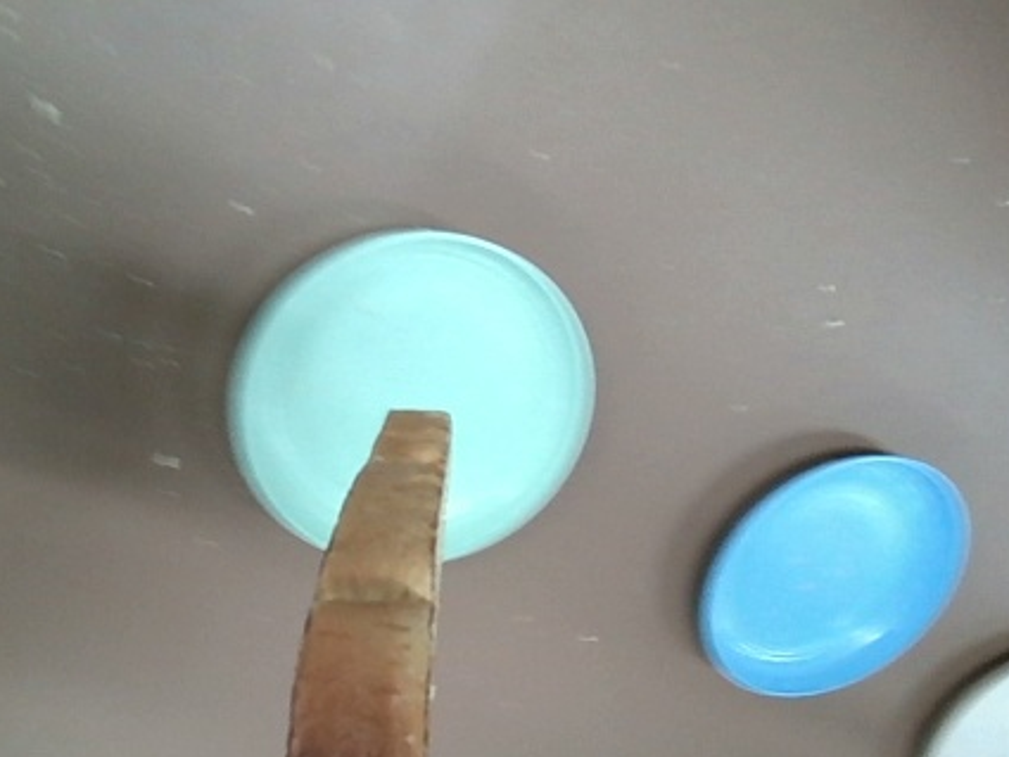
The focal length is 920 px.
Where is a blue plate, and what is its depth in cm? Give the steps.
Location: (839, 573)
Opposite edges: (731, 677), (937, 471)
Size in the image = √((937 - 731)² + (677 - 471)²) = 291 px
Physical size ≈ 19.6 cm
Distance from the camera = focal length × physical size / size in the image = 920 × 19.6 / 291 = 62.0 cm
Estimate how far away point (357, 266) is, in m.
0.484
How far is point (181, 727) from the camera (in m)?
0.612
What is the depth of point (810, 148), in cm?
51.0
